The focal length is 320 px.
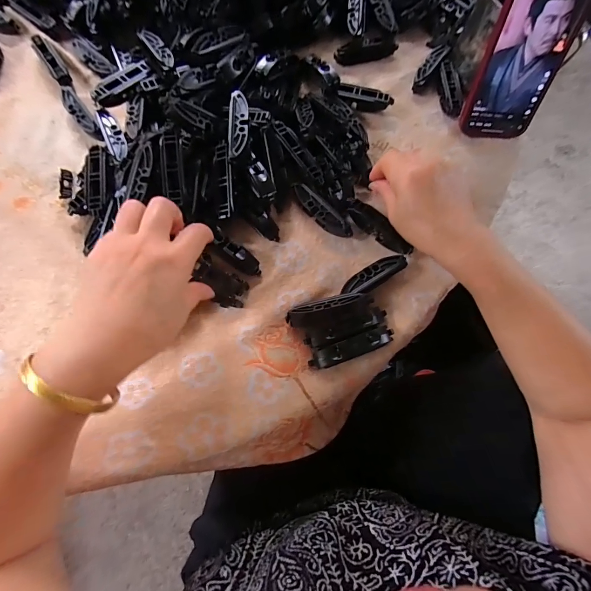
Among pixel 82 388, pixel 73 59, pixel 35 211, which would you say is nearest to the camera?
pixel 82 388

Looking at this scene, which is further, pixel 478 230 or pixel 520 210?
pixel 520 210

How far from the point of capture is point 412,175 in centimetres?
28.0

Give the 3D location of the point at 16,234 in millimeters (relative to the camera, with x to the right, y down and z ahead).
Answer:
(-284, -61, 327)

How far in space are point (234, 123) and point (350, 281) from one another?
187 mm

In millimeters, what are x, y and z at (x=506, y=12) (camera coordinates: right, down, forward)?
(194, -260, 305)

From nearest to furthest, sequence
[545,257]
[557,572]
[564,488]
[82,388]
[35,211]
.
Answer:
[82,388] → [557,572] → [564,488] → [35,211] → [545,257]

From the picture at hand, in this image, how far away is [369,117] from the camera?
385 mm

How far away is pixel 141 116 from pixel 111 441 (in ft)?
1.032

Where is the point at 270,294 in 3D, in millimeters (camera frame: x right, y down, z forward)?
(-25, -1, 323)

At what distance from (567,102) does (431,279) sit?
1.445m

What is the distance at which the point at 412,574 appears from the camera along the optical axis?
23.4 cm

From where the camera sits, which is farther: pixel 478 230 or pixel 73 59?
pixel 73 59

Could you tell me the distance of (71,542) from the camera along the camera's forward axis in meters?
0.840

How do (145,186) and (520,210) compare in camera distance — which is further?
(520,210)

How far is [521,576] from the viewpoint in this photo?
23.2 centimetres

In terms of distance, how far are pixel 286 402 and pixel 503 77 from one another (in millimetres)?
391

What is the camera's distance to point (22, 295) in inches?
12.37

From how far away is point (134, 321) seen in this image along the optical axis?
19.9 centimetres

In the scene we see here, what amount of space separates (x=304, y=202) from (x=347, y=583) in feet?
1.091

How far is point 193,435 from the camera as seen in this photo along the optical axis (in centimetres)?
28.1

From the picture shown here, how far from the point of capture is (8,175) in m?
0.345

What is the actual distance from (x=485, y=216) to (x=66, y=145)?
469 millimetres
